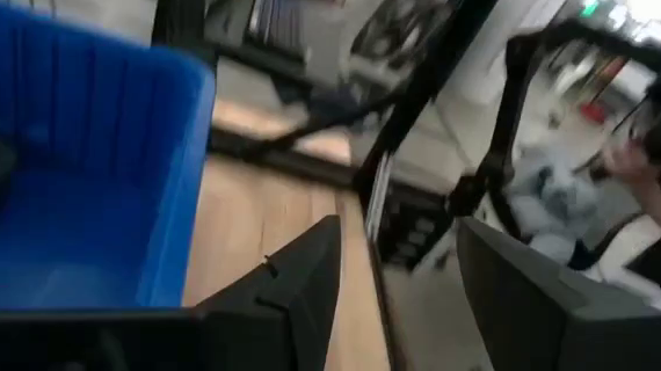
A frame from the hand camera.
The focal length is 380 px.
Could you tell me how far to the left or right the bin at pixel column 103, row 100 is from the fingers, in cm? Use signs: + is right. -30.8
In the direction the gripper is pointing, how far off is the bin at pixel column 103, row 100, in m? 0.323
